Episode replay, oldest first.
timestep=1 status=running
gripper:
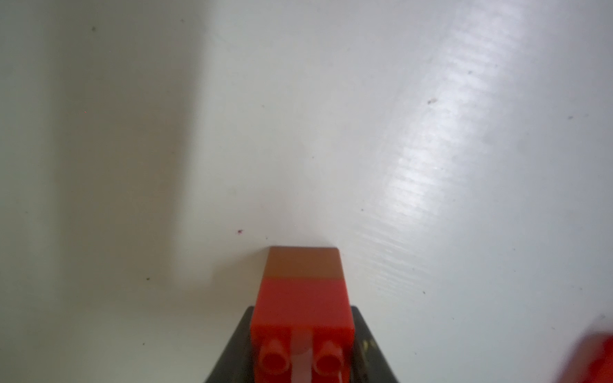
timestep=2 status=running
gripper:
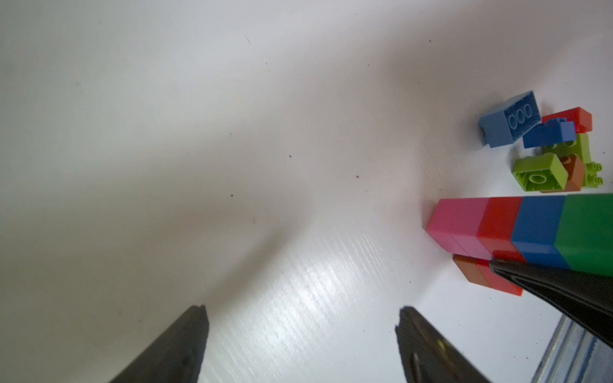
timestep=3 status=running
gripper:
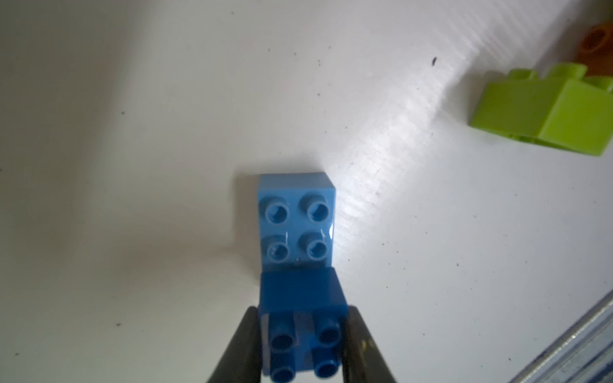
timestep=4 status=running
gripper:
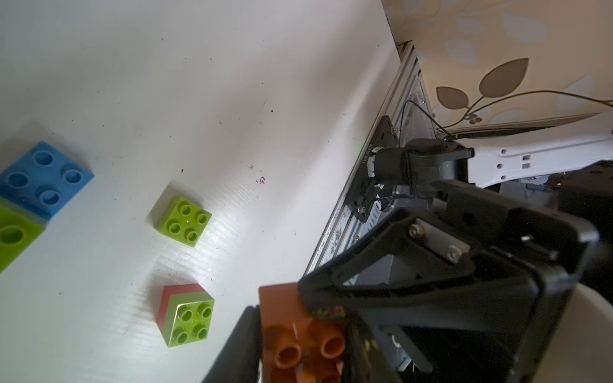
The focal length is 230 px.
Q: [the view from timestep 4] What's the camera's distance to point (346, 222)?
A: Point (346, 222) sits 39.8 cm from the camera.
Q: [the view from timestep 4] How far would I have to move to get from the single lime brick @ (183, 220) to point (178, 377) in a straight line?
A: The segment joining the single lime brick @ (183, 220) and point (178, 377) has a length of 14.7 cm.
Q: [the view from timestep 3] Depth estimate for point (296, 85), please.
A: Point (296, 85) has a depth from the camera of 9.3 cm.
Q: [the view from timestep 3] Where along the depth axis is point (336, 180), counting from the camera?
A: The range from the camera to point (336, 180) is 11.0 cm.
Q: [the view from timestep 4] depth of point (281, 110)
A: The z-distance from the camera to point (281, 110) is 28.3 cm.
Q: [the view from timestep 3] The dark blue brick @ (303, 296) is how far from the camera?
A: The dark blue brick @ (303, 296) appears at a camera distance of 8.5 cm.
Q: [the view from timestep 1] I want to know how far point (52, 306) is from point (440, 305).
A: Between point (52, 306) and point (440, 305), the distance is 19.2 cm.
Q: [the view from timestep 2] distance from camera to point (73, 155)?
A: Looking through the camera, point (73, 155) is about 10.8 cm away.
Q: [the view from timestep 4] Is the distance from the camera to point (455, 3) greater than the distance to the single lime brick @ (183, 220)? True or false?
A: true
